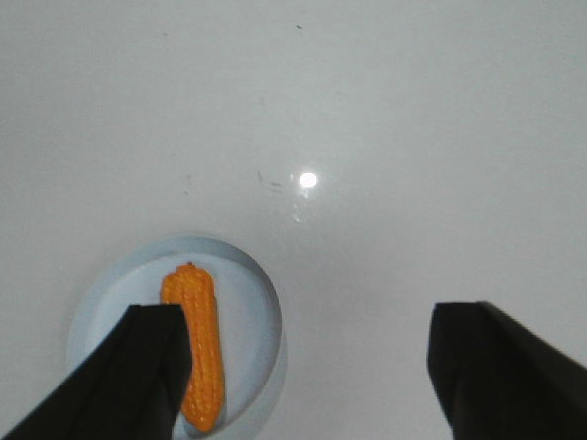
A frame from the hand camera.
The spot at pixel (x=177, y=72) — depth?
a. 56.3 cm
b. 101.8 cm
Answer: a. 56.3 cm
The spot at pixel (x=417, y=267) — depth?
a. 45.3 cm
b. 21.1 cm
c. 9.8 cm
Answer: a. 45.3 cm
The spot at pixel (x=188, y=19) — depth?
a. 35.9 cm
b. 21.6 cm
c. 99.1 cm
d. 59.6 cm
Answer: d. 59.6 cm
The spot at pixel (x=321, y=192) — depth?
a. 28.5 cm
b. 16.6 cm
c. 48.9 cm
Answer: c. 48.9 cm
